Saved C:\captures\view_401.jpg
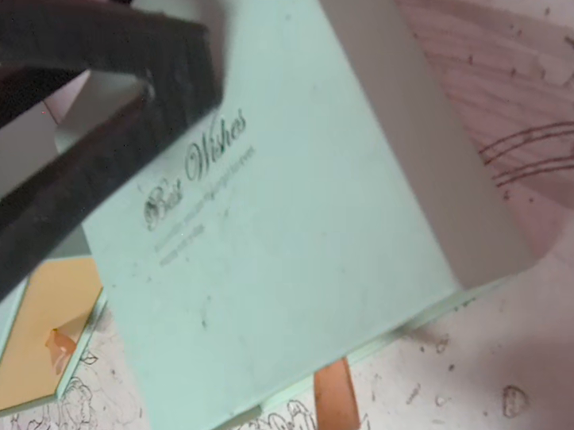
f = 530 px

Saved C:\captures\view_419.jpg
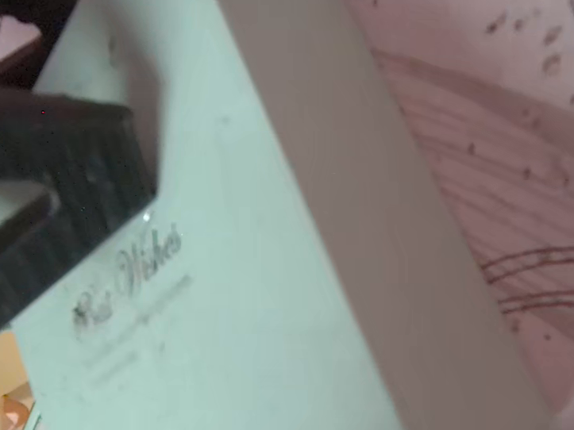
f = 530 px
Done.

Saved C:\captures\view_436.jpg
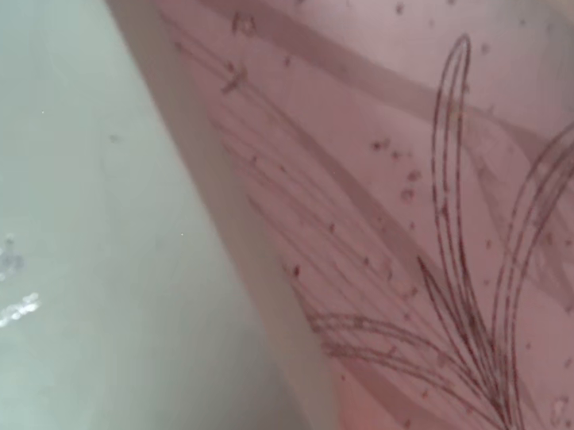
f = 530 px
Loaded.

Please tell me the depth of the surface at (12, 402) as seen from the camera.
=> Looking through the camera, the surface at (12, 402) is about 76 millimeters away.
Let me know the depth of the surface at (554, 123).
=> Looking through the camera, the surface at (554, 123) is about 103 millimeters away.
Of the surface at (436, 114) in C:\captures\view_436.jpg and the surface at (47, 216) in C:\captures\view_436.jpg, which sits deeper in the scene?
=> Of the surface at (436, 114) in C:\captures\view_436.jpg and the surface at (47, 216) in C:\captures\view_436.jpg, the more distant from the viewpoint is the surface at (436, 114) in C:\captures\view_436.jpg.
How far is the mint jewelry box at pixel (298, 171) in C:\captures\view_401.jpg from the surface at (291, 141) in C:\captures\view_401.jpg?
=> Measured point to point, the mint jewelry box at pixel (298, 171) in C:\captures\view_401.jpg and the surface at (291, 141) in C:\captures\view_401.jpg are 5 millimeters apart.
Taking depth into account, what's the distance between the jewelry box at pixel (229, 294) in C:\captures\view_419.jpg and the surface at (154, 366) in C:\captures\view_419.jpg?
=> Measured point to point, the jewelry box at pixel (229, 294) in C:\captures\view_419.jpg and the surface at (154, 366) in C:\captures\view_419.jpg are 24 millimeters apart.
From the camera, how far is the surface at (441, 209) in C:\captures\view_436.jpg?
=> The surface at (441, 209) in C:\captures\view_436.jpg has a depth from the camera of 106 millimeters.
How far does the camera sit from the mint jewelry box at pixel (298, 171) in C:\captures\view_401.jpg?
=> From the lens, the mint jewelry box at pixel (298, 171) in C:\captures\view_401.jpg is about 99 millimeters away.
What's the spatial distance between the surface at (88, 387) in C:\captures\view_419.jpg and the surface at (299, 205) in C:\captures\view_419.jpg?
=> The actual distance between the surface at (88, 387) in C:\captures\view_419.jpg and the surface at (299, 205) in C:\captures\view_419.jpg is close to 65 millimeters.
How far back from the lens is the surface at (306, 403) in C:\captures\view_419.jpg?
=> Relative to the camera, the surface at (306, 403) in C:\captures\view_419.jpg sits at a depth of 67 millimeters.
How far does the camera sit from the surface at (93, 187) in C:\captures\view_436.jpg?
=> Along the camera's viewing axis, the surface at (93, 187) in C:\captures\view_436.jpg is 72 millimeters out.
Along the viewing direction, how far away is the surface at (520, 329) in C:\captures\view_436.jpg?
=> From where the picture was taken, the surface at (520, 329) in C:\captures\view_436.jpg is about 109 millimeters away.
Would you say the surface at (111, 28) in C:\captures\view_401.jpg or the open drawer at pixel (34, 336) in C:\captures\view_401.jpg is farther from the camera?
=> When the surface at (111, 28) in C:\captures\view_401.jpg and the open drawer at pixel (34, 336) in C:\captures\view_401.jpg are compared by camera distance, the farther is the open drawer at pixel (34, 336) in C:\captures\view_401.jpg.
